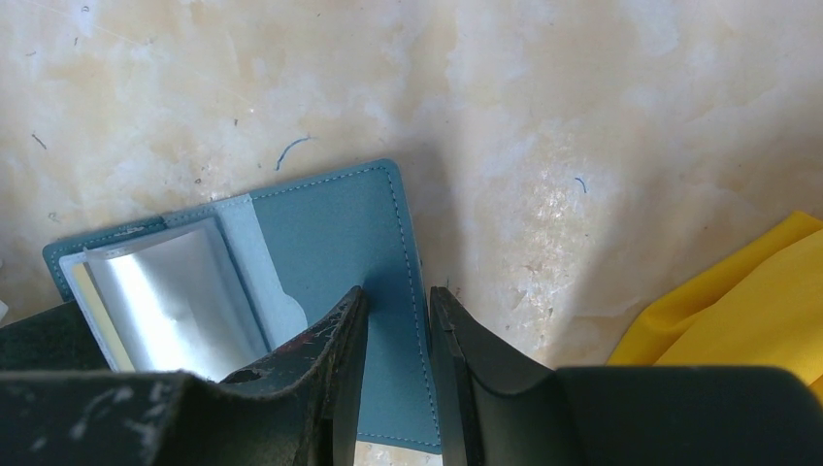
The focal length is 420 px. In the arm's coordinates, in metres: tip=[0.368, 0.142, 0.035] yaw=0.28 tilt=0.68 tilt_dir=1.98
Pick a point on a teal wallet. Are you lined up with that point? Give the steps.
Teal wallet: pixel (333, 218)
Where the gripper would land, going straight down: (403, 285)
Error right in the image ≈ -0.027 m
Error up in the image ≈ 0.024 m
Image right, in the arm's axes = (cos(yaw), sin(yaw)) = (cos(0.28), sin(0.28)) = (0.961, 0.276)
Image up, in the arm's axes = (-sin(yaw), cos(yaw)) = (-0.276, 0.961)
Move = error right · image right + error up · image up = -0.027 · (0.961, 0.276) + 0.024 · (-0.276, 0.961) = (-0.033, 0.016) m
New position = tip + move = (0.368, 0.142) + (-0.033, 0.016) = (0.335, 0.158) m
Length of the move = √((-0.033)² + 0.016²) = 0.037 m
Lined up (within 0.02 m)? 0.037 ≥ 0.02, so no
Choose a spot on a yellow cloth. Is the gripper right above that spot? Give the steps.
Yellow cloth: pixel (741, 317)
Where the gripper would land, going straight down: (403, 285)
Error right in the image ≈ 0.096 m
Error up in the image ≈ 0.006 m (as if seen from straight overhead; perspective puts the point's pixel below the landing spot)
Image right, in the arm's axes = (cos(yaw), sin(yaw)) = (cos(0.28), sin(0.28)) = (0.961, 0.276)
Image up, in the arm's axes = (-sin(yaw), cos(yaw)) = (-0.276, 0.961)
Move = error right · image right + error up · image up = 0.096 · (0.961, 0.276) + 0.006 · (-0.276, 0.961) = (0.091, 0.032) m
New position = tip + move = (0.368, 0.142) + (0.091, 0.032) = (0.459, 0.174) m
Length of the move = √(0.091² + 0.032²) = 0.096 m
Lined up (within 0.02 m)? 0.096 ≥ 0.02, so no
